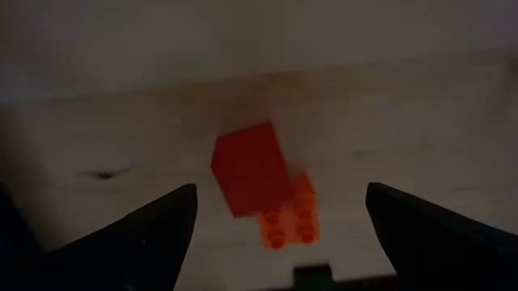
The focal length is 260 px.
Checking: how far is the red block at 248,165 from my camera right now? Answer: Approximately 11.5 centimeters
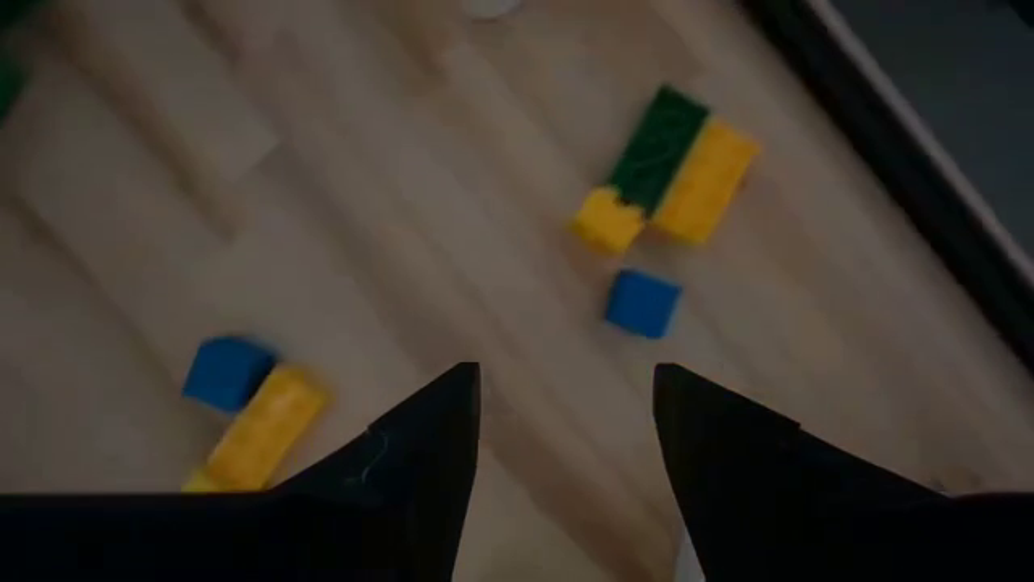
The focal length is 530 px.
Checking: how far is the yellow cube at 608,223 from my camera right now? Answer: Approximately 26.9 centimeters
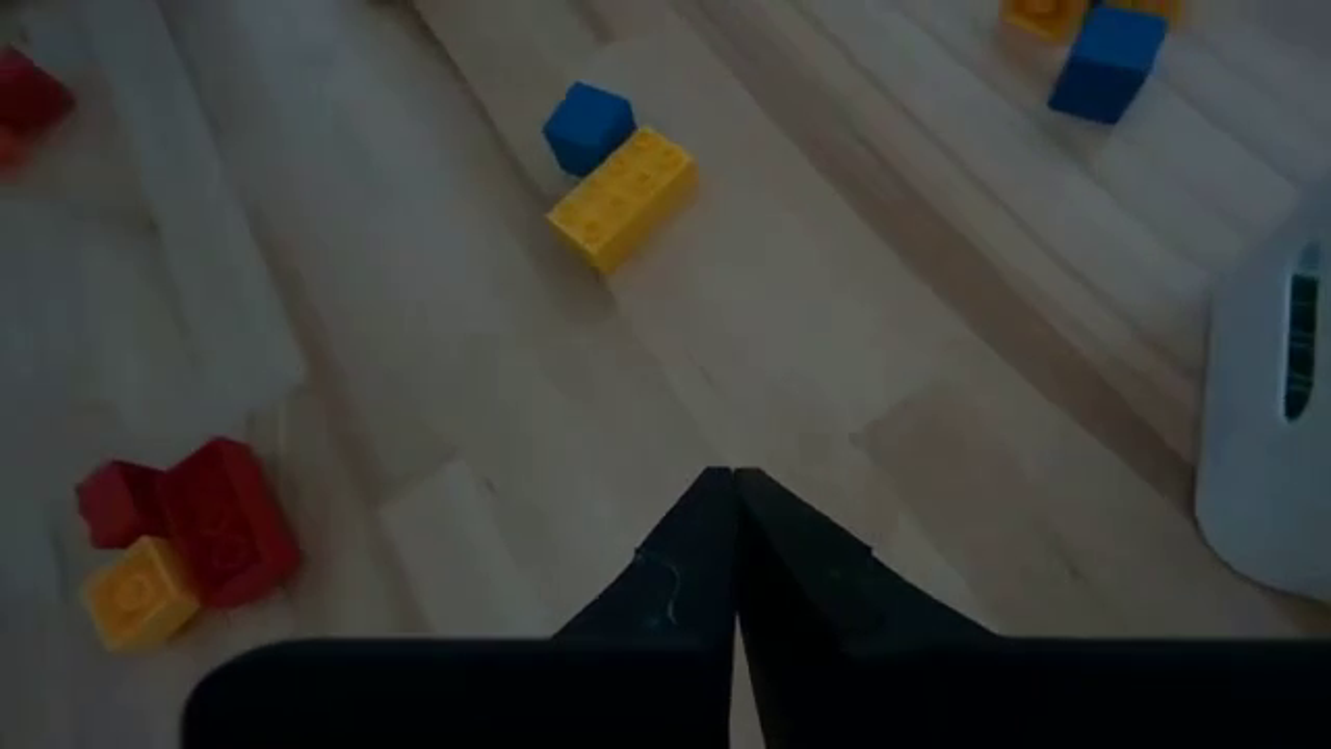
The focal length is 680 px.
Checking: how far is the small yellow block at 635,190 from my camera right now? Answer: Approximately 29.6 centimeters
